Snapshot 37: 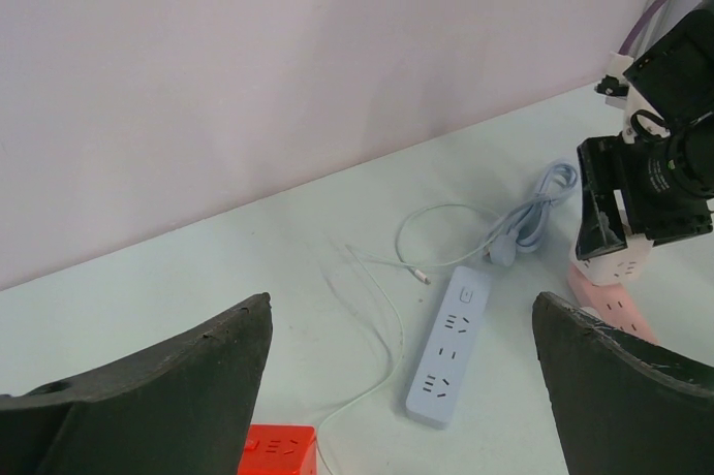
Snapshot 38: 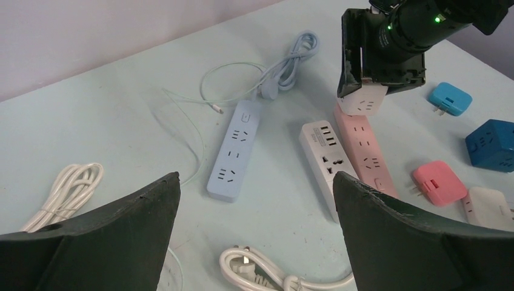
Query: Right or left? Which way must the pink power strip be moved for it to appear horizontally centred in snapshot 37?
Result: left
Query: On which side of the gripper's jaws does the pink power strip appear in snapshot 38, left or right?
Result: right
